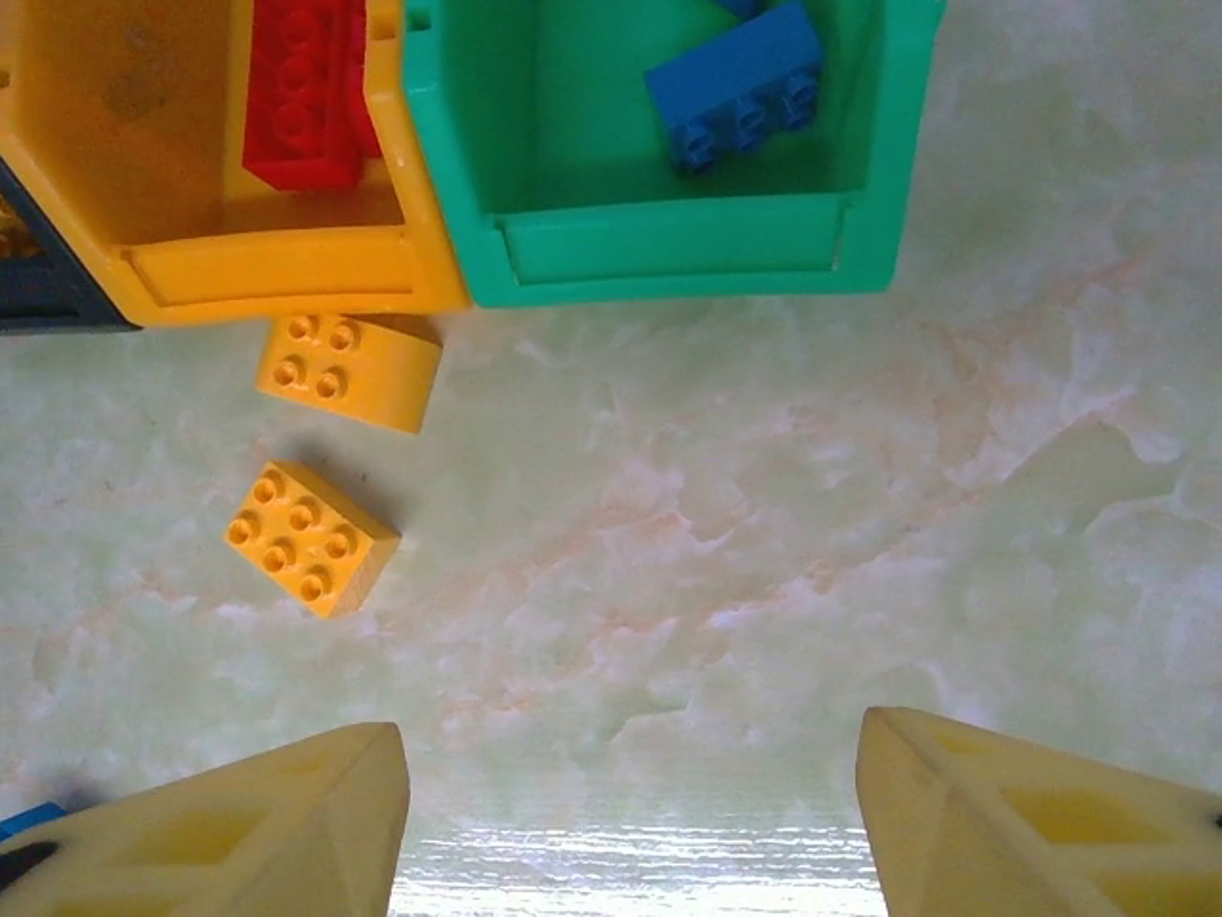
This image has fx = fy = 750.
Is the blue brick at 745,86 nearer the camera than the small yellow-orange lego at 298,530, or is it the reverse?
The closer one is the blue brick.
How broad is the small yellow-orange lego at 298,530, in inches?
I'd say 1.9 inches.
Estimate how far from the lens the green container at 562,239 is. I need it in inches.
It's roughly 8.1 inches from the lens.
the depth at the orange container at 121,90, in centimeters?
23.0 centimeters, roughly.
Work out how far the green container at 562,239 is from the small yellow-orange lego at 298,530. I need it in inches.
It's about 4.9 inches.
